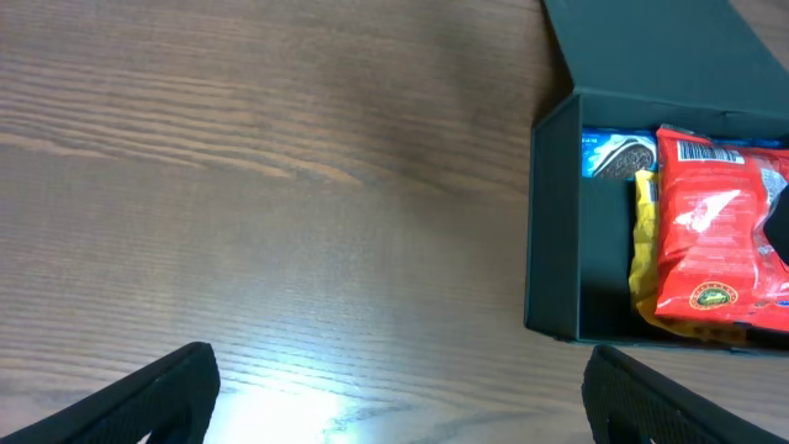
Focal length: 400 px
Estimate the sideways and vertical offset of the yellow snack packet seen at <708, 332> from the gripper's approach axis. right 249 mm, down 145 mm
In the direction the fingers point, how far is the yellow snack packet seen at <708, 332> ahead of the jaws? 176 mm
